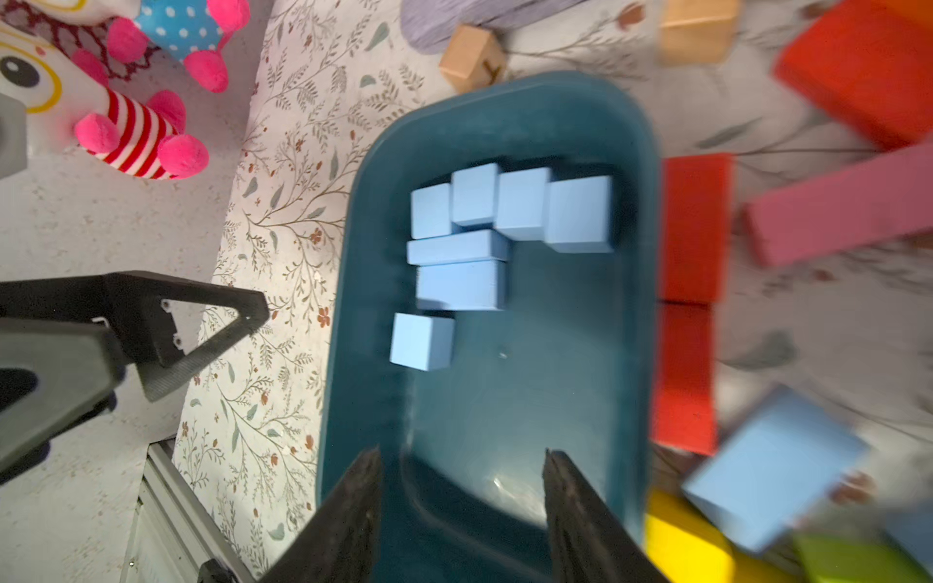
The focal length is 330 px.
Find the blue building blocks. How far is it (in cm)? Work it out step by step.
Position in the image: (462, 282)
Edges: (460, 263), (461, 310)
Apparent size = sqrt((461 - 460)**2 + (310 - 263)**2) = 47 px
True size ~ 2.8 cm
Distance from the camera = focal length * true size / apparent size = 330 * 2.8 / 47 = 19.7 cm
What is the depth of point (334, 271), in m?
0.30
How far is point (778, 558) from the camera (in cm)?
13.8
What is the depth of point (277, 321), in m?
0.34
